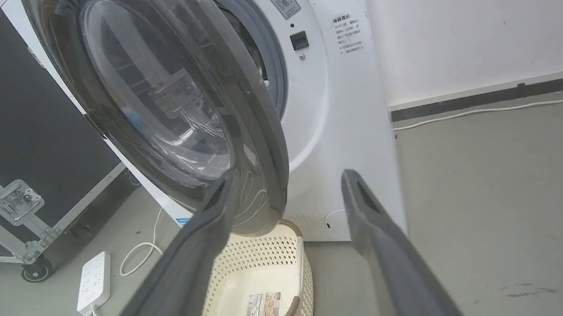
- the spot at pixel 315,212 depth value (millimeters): 558
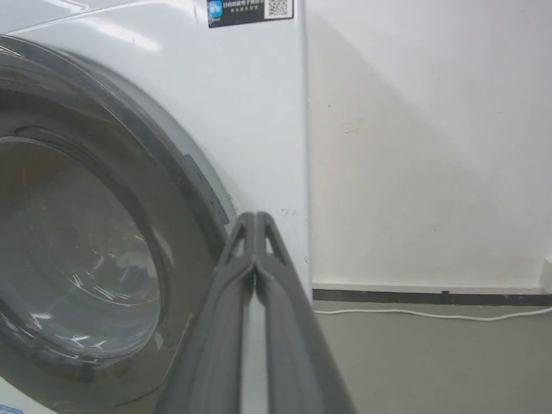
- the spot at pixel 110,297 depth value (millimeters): 377
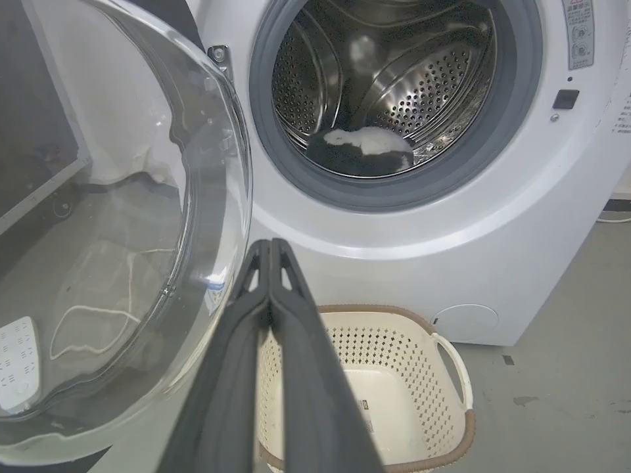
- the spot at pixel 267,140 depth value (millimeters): 440
